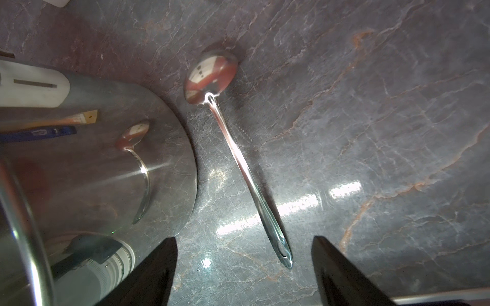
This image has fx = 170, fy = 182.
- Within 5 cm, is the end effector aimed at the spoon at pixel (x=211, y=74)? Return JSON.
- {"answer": false}
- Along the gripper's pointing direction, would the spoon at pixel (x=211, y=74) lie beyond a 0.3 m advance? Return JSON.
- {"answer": false}
